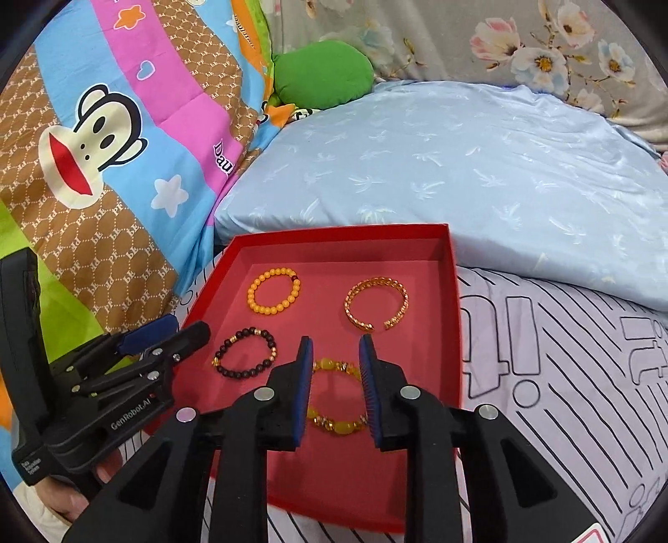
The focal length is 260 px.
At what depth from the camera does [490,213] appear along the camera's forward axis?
23.5cm

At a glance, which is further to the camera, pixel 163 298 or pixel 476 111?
pixel 476 111

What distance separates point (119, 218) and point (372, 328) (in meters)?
0.346

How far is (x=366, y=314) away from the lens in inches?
9.30

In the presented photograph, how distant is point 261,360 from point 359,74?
885 millimetres

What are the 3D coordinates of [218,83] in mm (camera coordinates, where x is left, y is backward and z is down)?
(233, -367, -396)

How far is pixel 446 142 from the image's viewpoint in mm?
358

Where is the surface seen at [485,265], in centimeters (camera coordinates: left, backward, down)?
(-15.0, -22.7, -1.6)

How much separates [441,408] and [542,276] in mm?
217

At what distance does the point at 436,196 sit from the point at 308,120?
1.731 ft

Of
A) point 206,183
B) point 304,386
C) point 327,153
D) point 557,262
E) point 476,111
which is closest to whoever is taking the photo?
point 304,386

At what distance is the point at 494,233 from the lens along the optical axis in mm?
217

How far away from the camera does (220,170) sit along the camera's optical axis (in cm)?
39.6

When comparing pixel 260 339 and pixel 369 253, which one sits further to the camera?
pixel 369 253

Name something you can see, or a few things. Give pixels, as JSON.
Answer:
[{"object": "monkey quilt", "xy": [84, 138]}, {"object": "striped sheet", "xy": [564, 376]}]

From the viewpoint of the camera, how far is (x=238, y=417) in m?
0.065

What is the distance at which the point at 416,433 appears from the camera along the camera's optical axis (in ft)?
0.204

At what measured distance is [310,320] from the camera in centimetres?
24.9
